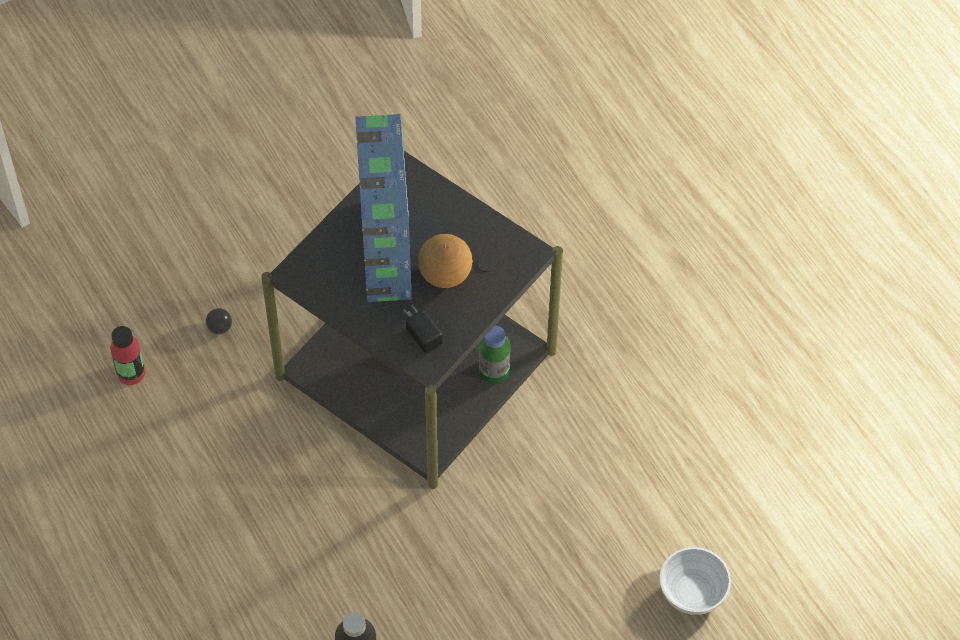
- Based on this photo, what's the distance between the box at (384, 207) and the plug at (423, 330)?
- roughly 0.20m
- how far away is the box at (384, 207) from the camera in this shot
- roughly 3.03m
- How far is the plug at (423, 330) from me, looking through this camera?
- roughly 3.14m
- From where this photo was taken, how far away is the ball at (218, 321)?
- roughly 3.46m
